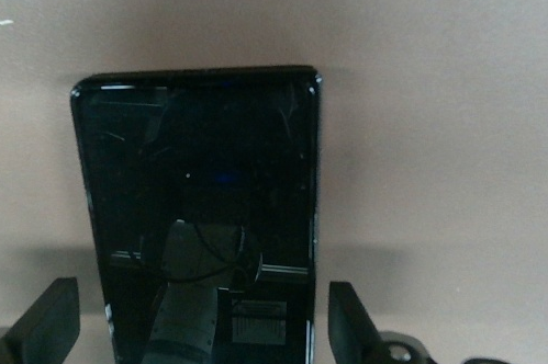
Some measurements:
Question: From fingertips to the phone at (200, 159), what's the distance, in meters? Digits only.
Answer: 0.067

